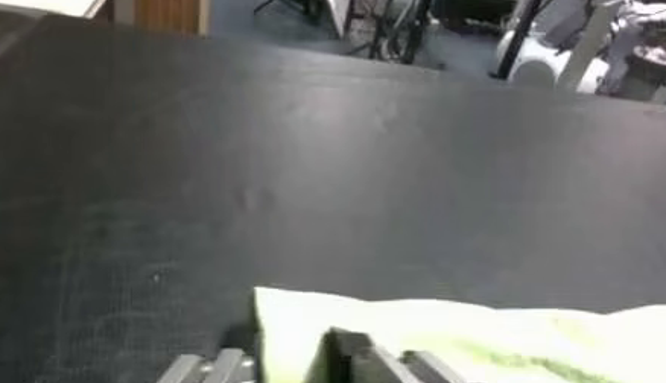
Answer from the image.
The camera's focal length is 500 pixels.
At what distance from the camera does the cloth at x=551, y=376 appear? I'd say 23.9 cm.
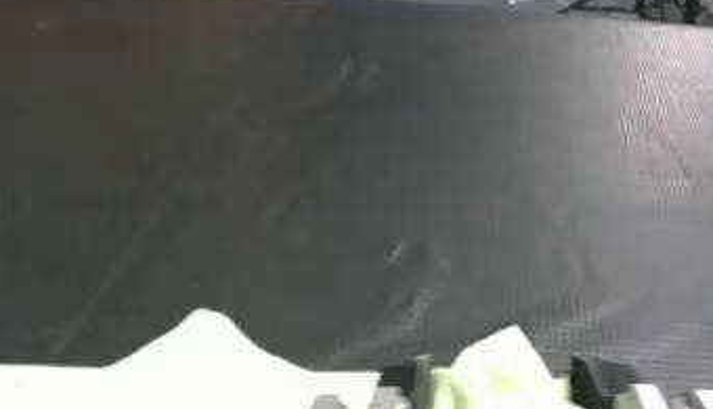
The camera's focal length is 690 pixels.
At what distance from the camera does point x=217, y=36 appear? I'd say 45.8 cm.
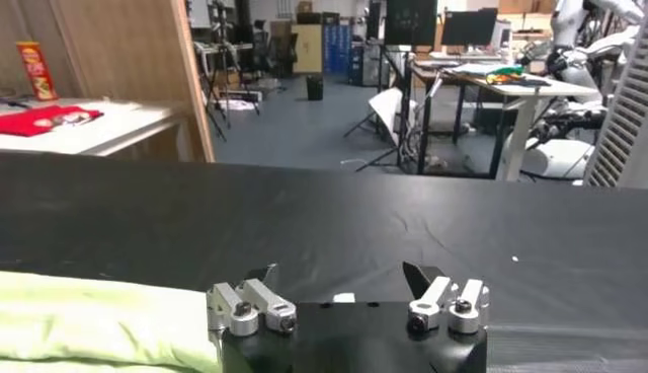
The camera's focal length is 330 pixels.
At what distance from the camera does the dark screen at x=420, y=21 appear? I'd say 189.2 cm.
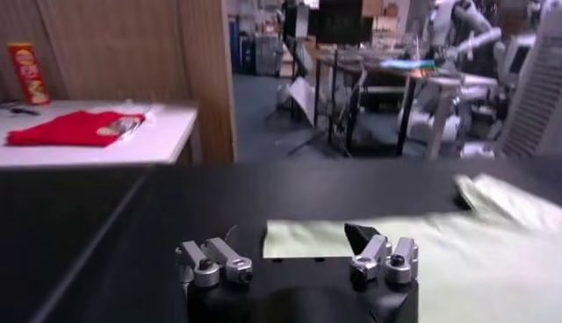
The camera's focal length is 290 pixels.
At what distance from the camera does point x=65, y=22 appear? I'd say 108.9 cm.
